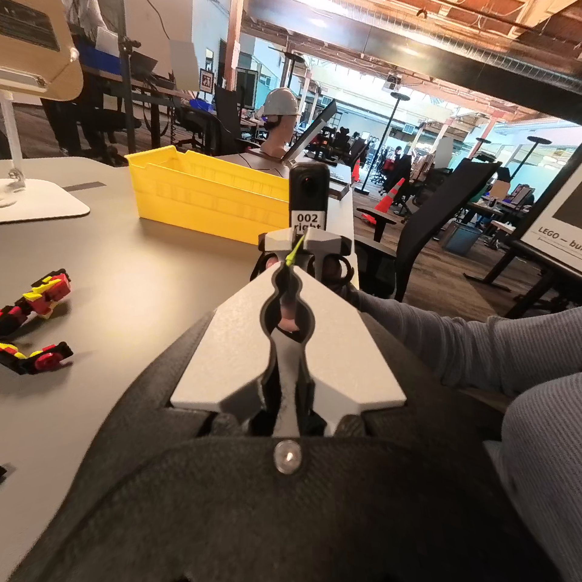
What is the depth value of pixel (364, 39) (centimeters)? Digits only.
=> 444.8
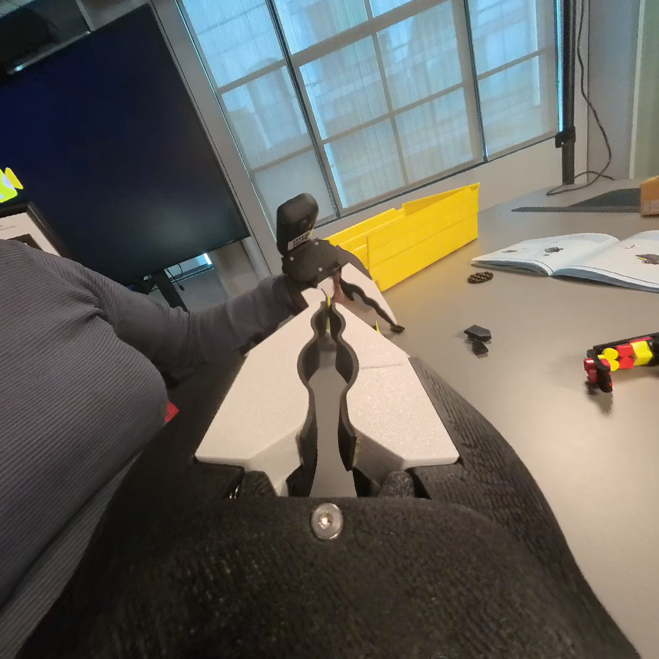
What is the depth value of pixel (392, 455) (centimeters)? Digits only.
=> 6.5
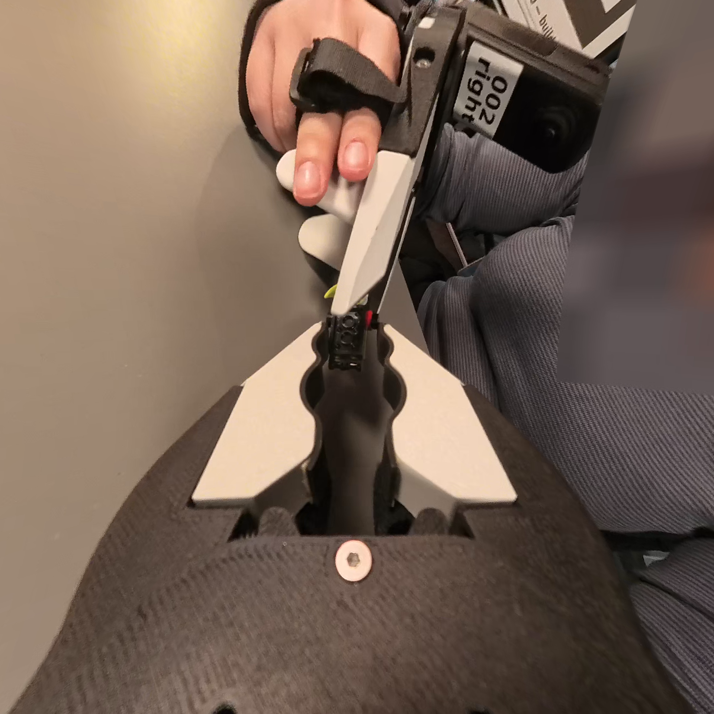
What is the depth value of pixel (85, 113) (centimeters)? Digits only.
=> 12.2
